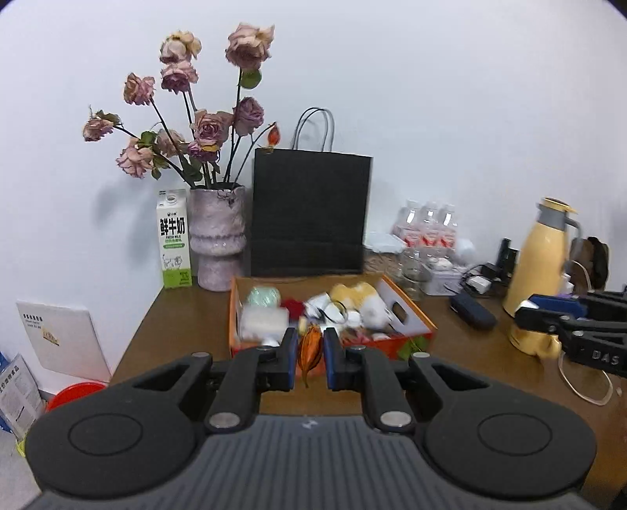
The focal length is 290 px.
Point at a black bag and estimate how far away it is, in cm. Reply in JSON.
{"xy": [312, 216], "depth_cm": 61.9}
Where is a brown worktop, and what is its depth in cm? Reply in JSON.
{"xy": [176, 325], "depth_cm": 50.8}
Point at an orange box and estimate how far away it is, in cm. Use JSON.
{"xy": [407, 310], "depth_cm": 52.5}
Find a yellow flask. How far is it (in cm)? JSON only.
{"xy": [540, 266], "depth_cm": 52.6}
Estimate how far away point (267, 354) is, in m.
0.101
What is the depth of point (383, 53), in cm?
58.8
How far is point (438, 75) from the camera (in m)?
0.619
